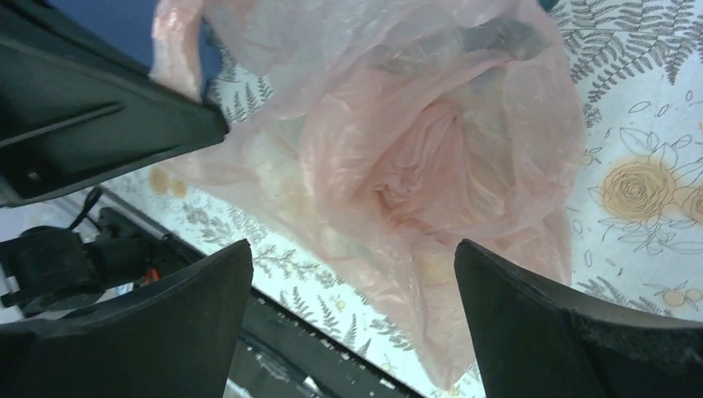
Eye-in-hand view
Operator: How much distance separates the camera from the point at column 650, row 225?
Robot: About 245 millimeters.
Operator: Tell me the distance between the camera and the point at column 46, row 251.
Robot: About 370 millimeters.
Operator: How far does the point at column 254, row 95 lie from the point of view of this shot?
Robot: About 385 millimeters.
